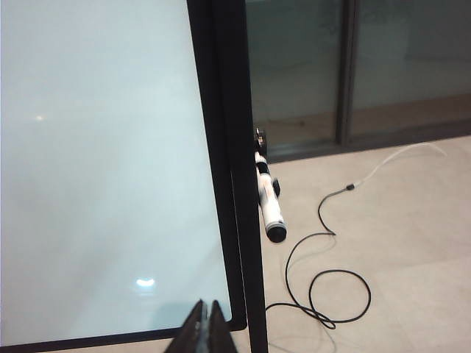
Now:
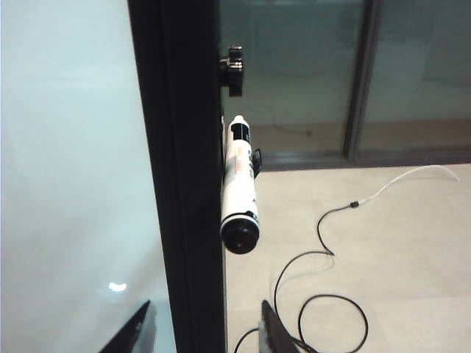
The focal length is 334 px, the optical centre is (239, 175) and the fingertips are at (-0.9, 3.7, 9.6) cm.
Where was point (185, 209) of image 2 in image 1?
[238, 221]
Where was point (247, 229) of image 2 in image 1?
[281, 230]
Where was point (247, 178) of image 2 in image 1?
[275, 200]
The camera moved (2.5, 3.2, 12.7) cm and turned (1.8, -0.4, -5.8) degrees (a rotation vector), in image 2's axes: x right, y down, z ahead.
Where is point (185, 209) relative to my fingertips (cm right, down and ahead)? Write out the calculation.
Match in image 1: (238, 221)
Lens distortion: small
Without the rotation = (238, 221) rotated by (-1.8, 0.4, 5.8) degrees = (235, 232)
Disparity in x = 235 - 185 = 50 px
Pixels from centre = 235 - 239 = -4 px
Depth = (focal length * move right - pixels from centre * move ahead) / disparity = (334 * 2.5 - (-4) * 12.7) / 50 = (835 - (-50.8)) / 50 = 885.8 / 50 = 17.7 cm
Right of the camera = (x - centre x) * depth / focal length = (185 - 239) * 17.7 / 334 = -2.9 cm
Down from the camera = (y - centre y) * depth / focal length = (209 - 175) * 17.7 / 334 = 1.8 cm
From the fingertips = (right, down, depth) - fingertips = (-2.9, 1.8, 17.7) - (-0.9, 3.7, 9.6) = (-2.0, -1.9, 8.1) cm
Would closing now pinch that exact spot? no
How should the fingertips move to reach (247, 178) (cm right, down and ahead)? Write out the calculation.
Match in image 1: (275, 200)
Lens distortion: small
Without the rotation = (275, 200) rotated by (-1.8, 0.4, 5.8) degrees = (274, 214)
Disparity in y = 214 - 178 = 36 px
Pixels from centre = 214 - 175 = 39 px
Depth = (focal length * move down - pixels from centre * move ahead) / disparity = (334 * 3.2 - 39 * 12.7) / 36 = (1068.8 - 495.3) / 36 = 573.5 / 36 = 15.9 cm
Right of the camera = (x - centre x) * depth / focal length = (247 - 239) * 15.9 / 334 = 0.4 cm
Down from the camera = (y - centre y) * depth / focal length = (178 - 175) * 15.9 / 334 = 0.1 cm
From the fingertips = (right, down, depth) - fingertips = (0.4, 0.1, 15.9) - (-0.9, 3.7, 9.6) = (1.3, -3.6, 6.3) cm
Would closing now pinch that exact spot? no
